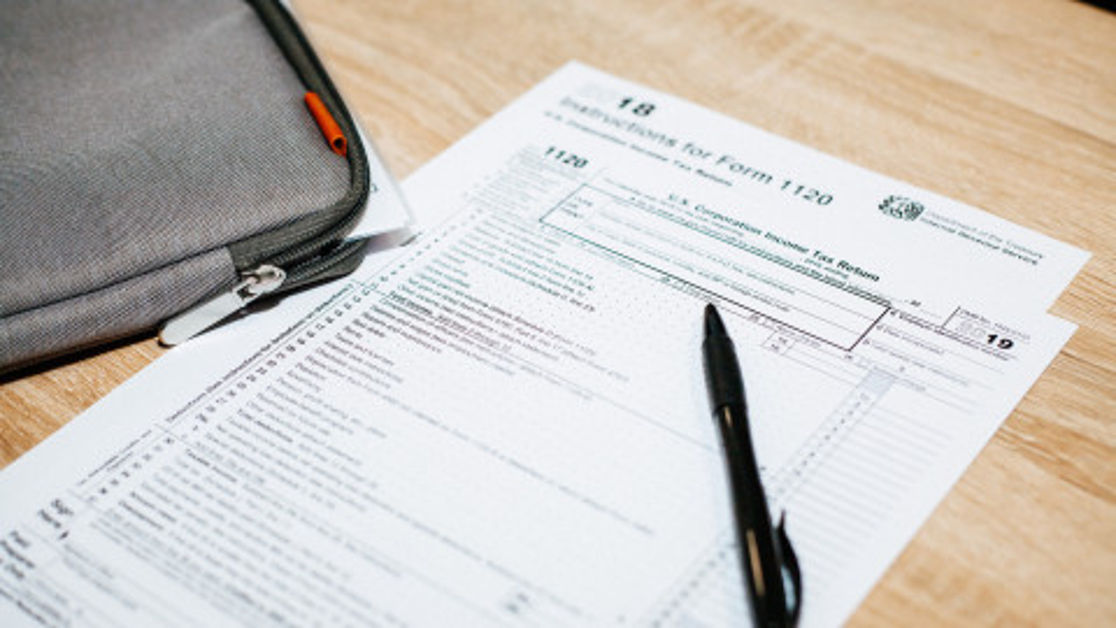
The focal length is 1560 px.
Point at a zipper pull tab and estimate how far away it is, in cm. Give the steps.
Location: (222, 305)
Endpoints: (159, 340), (282, 270)
Size in the image = √((282 - 159)² + (340 - 270)²) = 142 px
Actual size ≈ 4.0 cm
Distance from the camera = focal length × actual size / size in the image = 1560 × 4.0 / 142 = 43.9 cm
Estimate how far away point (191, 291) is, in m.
0.437
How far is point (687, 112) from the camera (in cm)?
51.5
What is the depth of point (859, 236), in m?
0.465
